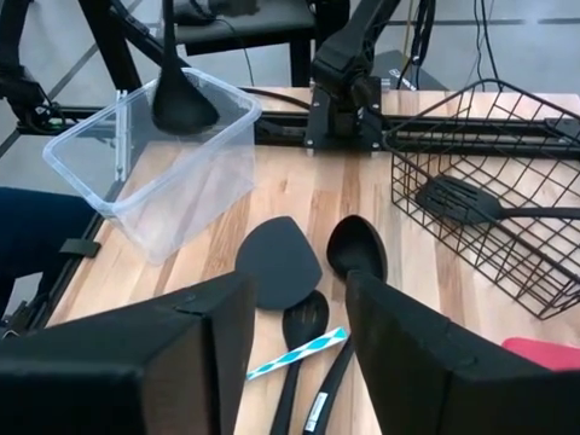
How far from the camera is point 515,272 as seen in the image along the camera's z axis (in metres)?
0.514

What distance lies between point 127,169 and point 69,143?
0.140 meters

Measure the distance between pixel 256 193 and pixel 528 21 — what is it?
2.871 metres

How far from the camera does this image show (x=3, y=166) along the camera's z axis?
1.968 metres

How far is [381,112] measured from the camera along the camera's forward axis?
699 mm

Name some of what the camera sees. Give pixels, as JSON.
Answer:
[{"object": "handle rising steeply", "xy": [168, 29]}]

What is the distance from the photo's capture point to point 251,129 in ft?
1.766

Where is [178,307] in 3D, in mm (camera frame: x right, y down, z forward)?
(-20, 16, 68)

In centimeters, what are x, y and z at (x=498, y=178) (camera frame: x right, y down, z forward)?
(31.7, -6.0, 61.8)

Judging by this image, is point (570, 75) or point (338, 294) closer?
point (338, 294)

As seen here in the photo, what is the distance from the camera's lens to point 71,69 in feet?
8.588

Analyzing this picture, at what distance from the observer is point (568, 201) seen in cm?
57.9

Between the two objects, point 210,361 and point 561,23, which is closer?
point 210,361

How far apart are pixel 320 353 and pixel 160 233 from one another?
0.253 meters

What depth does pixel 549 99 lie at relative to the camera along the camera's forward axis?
74.3 cm

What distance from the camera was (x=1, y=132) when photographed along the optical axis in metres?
2.162

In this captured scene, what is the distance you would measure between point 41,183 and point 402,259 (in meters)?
1.929

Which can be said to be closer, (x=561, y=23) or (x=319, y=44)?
(x=319, y=44)
